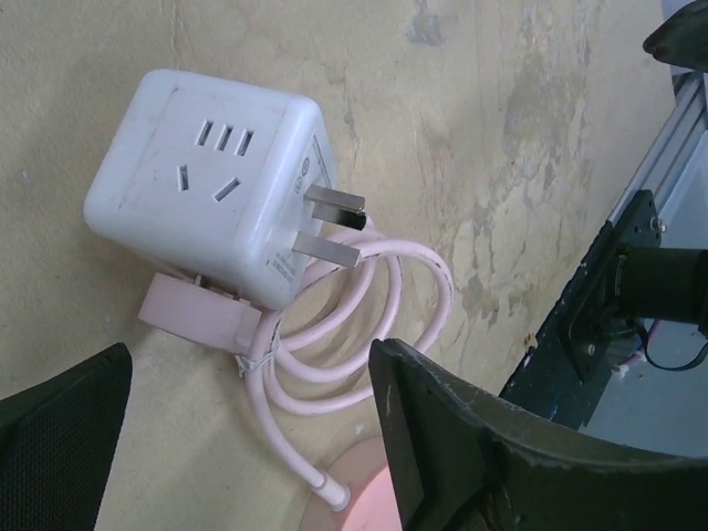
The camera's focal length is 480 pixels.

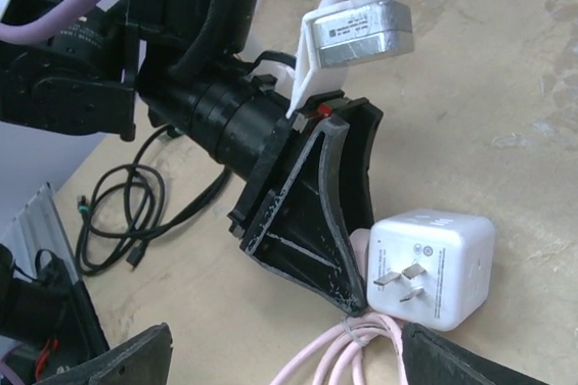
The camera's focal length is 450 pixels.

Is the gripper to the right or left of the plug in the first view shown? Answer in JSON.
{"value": "right"}

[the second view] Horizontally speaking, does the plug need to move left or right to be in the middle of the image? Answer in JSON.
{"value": "left"}

